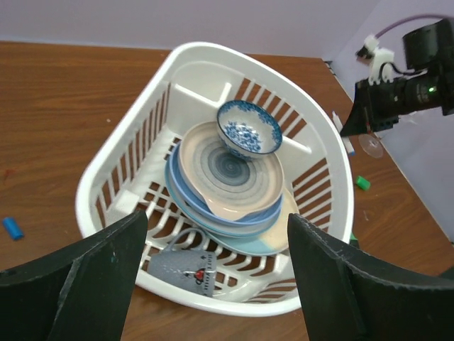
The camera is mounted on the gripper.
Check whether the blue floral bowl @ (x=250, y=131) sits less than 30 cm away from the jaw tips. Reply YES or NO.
NO

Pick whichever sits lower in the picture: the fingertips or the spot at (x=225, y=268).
the spot at (x=225, y=268)

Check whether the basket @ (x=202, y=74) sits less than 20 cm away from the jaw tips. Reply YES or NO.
NO

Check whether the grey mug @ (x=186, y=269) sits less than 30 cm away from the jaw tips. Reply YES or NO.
YES

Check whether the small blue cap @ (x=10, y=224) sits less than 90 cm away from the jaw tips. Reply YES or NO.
YES

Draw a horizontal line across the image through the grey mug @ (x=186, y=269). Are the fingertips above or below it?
above

